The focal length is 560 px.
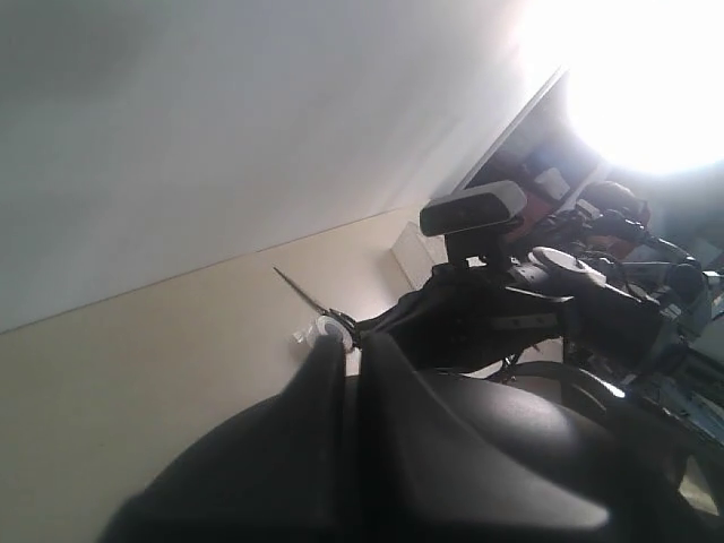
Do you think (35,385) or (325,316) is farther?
(325,316)

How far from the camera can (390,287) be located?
4.088 feet

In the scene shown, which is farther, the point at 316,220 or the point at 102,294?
the point at 316,220

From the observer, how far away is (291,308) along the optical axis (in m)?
0.925

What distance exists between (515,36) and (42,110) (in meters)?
1.203

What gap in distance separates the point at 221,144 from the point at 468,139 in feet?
4.571

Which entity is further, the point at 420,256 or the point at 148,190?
the point at 420,256

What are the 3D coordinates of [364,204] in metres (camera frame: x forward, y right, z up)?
(1.395, 0.013, 0.104)

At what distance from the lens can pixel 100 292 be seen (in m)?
0.663

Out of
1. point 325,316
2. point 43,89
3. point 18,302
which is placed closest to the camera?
point 43,89

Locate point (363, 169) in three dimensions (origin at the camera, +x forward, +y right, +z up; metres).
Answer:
(1.166, 0.009, 0.161)

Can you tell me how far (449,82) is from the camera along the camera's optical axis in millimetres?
1200

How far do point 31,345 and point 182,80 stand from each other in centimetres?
31.0

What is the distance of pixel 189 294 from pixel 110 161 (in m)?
0.318

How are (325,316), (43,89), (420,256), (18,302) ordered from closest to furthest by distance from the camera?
(43,89), (18,302), (325,316), (420,256)

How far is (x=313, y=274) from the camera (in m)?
1.068

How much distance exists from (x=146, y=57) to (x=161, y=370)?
360 mm

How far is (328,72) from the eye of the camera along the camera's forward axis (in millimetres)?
724

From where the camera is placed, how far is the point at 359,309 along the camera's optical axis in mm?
1065

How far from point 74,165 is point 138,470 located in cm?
28.8

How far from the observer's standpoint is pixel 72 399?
0.550 m

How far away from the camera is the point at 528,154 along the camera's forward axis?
4.597 m

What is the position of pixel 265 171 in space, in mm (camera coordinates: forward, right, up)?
(787, -133, 105)
